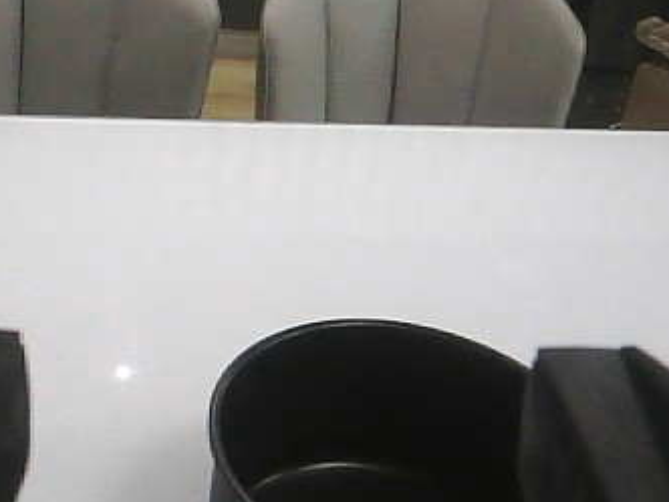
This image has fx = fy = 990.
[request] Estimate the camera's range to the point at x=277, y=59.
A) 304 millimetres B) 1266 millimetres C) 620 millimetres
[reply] B)
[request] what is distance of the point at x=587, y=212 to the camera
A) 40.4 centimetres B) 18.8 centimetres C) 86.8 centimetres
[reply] C)
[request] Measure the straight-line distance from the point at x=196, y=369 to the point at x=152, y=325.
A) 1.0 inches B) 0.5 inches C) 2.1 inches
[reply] C)
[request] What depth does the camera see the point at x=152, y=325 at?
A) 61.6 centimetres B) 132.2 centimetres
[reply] A)
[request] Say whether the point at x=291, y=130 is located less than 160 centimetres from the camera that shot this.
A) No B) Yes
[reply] B)
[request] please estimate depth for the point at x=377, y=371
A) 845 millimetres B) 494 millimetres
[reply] B)
